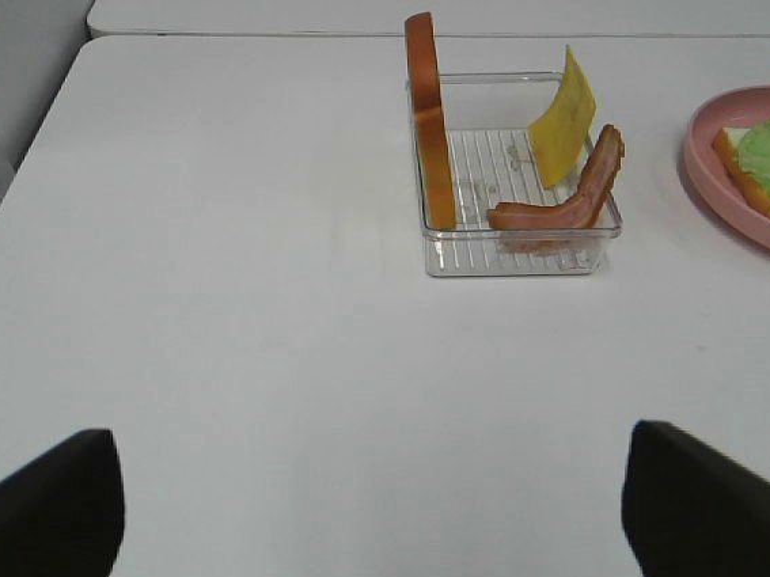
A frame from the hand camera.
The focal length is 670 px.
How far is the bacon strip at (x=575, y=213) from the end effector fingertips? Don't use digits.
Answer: Forty-one centimetres
